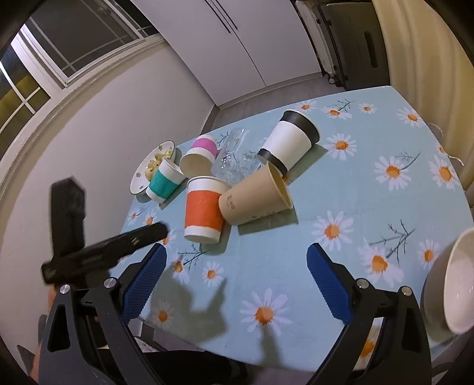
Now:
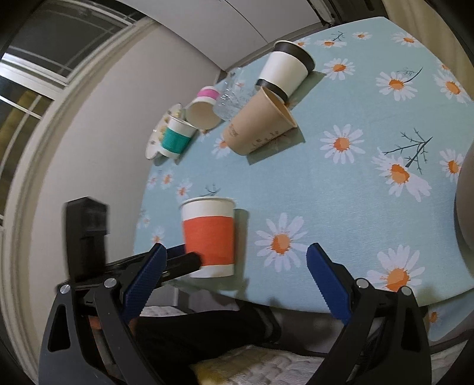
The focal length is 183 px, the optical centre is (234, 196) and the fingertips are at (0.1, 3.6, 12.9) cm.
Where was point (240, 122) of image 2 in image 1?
[239, 195]
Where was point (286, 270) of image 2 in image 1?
[267, 337]
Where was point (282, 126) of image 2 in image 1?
[279, 206]
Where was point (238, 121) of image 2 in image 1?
[237, 193]
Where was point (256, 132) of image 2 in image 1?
[253, 208]
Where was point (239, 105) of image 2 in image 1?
[239, 171]
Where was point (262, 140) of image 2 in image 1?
[257, 217]
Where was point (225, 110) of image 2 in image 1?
[223, 173]
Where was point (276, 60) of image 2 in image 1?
[283, 131]
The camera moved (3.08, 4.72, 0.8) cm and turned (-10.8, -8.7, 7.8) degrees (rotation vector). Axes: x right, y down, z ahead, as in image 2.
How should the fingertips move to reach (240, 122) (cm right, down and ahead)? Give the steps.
Match in image 1: (239, 195)
Lens distortion: too large to triangulate
Depth by eye: about 21.8 cm
Right of the camera: about 0.7 cm
Down from the camera: about -9.4 cm
Offset = (right, down, depth) - fingertips = (0.7, -9.4, 21.8) - (0.1, 3.6, 12.9) = (0.6, -13.0, 8.9) cm
Is that point where the fingertips would close? no
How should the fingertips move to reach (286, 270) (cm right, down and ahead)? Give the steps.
Match in image 1: (267, 337)
Lens distortion: too large to triangulate
Depth by eye: about 17.5 cm
Right of the camera: about 5.5 cm
Down from the camera: about 7.8 cm
Offset = (right, down, depth) - fingertips = (5.5, 7.8, 17.5) - (0.1, 3.6, 12.9) = (5.4, 4.2, 4.6) cm
Is that point where the fingertips would close? no
